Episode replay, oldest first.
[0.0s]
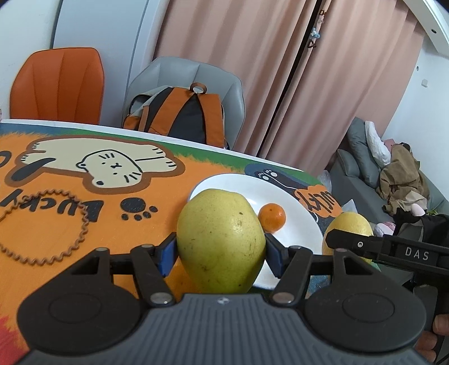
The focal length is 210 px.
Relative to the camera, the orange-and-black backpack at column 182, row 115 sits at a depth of 67cm.
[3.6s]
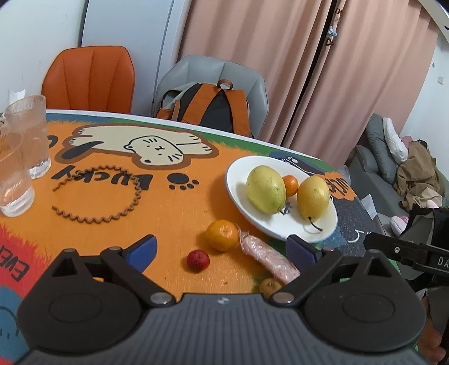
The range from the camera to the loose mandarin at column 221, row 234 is 24cm.
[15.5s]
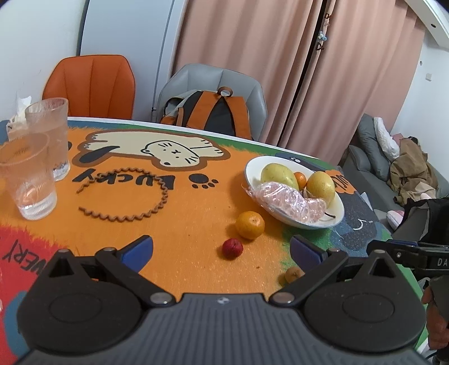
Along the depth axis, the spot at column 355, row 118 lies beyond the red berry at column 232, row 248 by 148cm.
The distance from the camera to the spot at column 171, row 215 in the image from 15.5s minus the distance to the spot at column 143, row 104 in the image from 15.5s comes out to -72cm.
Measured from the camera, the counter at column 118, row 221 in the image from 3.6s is 25cm away.
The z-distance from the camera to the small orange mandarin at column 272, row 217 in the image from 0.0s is 30cm.
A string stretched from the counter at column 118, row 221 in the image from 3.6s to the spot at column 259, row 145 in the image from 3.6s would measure 41cm.
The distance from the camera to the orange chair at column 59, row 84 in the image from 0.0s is 65cm.
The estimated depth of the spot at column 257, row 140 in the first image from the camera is 167cm.
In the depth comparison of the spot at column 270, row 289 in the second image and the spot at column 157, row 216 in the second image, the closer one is the spot at column 270, row 289 in the second image.
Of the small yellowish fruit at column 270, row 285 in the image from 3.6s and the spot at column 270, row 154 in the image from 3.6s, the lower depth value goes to the small yellowish fruit at column 270, row 285 in the image from 3.6s.
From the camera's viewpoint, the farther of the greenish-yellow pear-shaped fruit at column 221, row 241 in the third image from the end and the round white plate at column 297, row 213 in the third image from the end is the round white plate.
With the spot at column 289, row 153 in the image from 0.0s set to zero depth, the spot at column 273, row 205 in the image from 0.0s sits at -150cm.
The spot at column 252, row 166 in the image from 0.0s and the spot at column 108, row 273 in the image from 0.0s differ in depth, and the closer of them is the spot at column 108, row 273 in the image from 0.0s.
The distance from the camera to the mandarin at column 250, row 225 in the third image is 27cm.
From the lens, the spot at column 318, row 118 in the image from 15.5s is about 166cm away.
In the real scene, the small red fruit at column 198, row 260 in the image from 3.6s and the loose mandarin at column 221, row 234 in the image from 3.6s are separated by 4cm, point to point.
